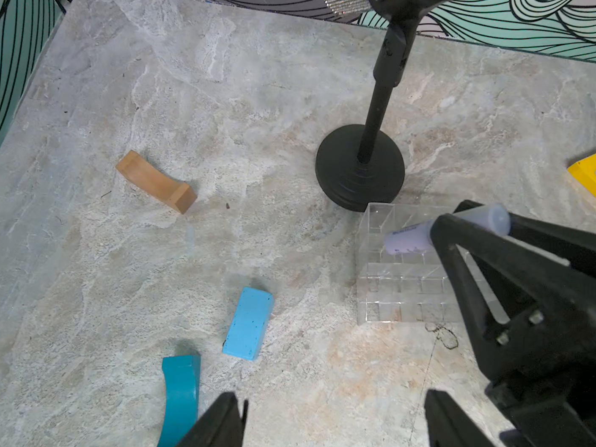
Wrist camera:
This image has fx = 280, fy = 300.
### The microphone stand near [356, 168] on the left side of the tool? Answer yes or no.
No.

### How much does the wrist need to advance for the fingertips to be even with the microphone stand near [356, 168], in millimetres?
Around 277 millimetres.

